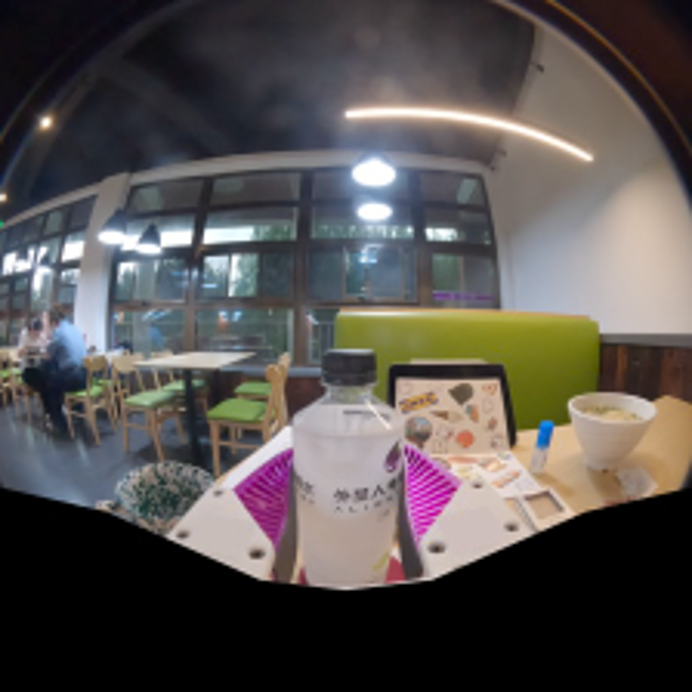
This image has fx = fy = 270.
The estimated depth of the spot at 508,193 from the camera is 2.14 m.
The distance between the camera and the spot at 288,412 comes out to 2.68 m.
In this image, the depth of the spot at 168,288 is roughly 2.79 m.
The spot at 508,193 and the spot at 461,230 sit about 0.80 m from each other.
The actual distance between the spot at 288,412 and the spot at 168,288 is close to 2.16 m.
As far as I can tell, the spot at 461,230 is 2.82 m from the camera.
